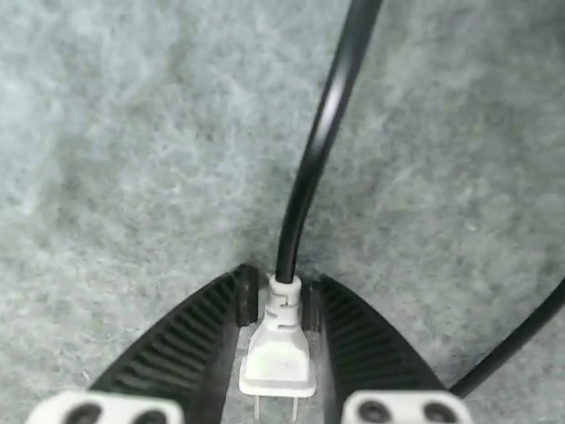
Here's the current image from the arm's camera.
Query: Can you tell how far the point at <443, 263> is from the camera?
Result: 11.8 centimeters
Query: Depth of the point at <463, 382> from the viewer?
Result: 13.6 centimeters
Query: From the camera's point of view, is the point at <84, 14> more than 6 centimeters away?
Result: Yes
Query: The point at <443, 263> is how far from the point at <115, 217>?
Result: 9.6 centimeters
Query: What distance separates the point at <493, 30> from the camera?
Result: 9.1 centimeters
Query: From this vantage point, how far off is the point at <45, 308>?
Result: 12.5 centimeters
